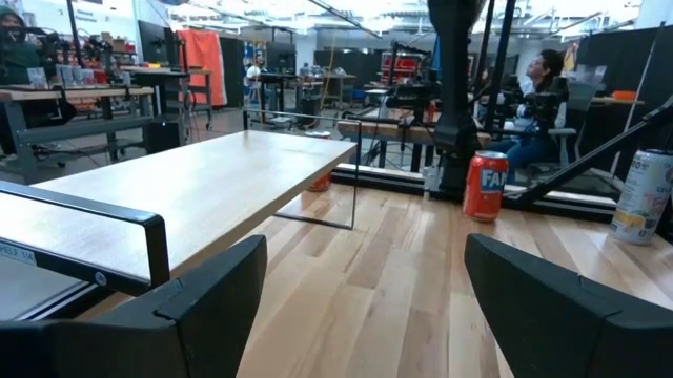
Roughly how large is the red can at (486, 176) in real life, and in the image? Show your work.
Real span ≈ 13.0 cm
Endpoints: (477, 220), (492, 151)
Apparent span = √((492 - 477)² + (220 - 151)²) = 71 px
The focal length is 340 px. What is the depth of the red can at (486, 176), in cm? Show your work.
Depth = focal length × real span / apparent span = 340 × 13.0 / 71 = 62.3 cm
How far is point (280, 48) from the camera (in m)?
4.197
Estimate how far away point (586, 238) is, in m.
0.578
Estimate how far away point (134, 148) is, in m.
3.573
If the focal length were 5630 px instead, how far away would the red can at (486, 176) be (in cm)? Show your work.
Depth = focal length × real span / apparent span = 5630 × 13.0 / 71 = 1030.8 cm
